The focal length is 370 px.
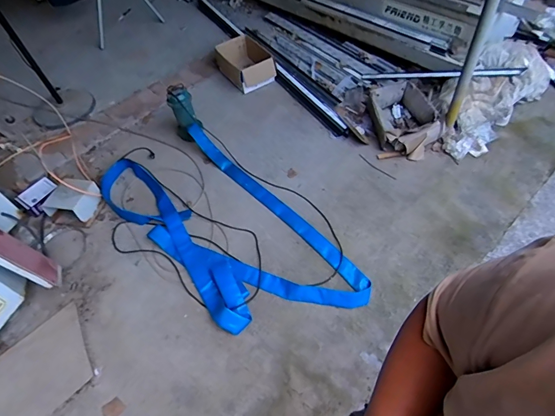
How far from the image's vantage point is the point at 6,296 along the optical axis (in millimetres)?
1552

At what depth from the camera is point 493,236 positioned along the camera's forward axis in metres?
1.928

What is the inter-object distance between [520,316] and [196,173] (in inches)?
80.30

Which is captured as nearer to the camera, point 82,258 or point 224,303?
point 224,303

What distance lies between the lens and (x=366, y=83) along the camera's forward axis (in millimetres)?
2639

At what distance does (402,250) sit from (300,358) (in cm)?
73.9

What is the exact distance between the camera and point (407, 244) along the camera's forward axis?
72.32 inches

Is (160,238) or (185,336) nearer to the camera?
(185,336)

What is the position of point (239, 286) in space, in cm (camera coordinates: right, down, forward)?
(-17.1, 35.2, 165.6)

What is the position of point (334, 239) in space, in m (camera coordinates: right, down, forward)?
(0.286, 0.157, 1.823)

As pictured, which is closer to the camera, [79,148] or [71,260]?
[71,260]

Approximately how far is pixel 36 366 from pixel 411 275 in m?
1.687

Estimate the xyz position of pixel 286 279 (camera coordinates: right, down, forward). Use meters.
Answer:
(0.041, 0.327, 1.675)

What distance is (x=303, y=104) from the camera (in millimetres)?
2551

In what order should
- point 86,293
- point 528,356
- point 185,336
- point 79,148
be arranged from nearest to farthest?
1. point 528,356
2. point 185,336
3. point 86,293
4. point 79,148

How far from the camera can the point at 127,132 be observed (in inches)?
98.69

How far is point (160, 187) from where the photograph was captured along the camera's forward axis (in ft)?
6.809

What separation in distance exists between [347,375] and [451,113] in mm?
1825

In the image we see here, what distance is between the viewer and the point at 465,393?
0.951ft

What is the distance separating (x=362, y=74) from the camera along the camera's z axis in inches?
105.18

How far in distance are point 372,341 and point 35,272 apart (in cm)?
142.7

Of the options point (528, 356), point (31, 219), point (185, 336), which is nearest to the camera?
point (528, 356)

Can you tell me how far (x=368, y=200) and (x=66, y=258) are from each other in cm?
156.4
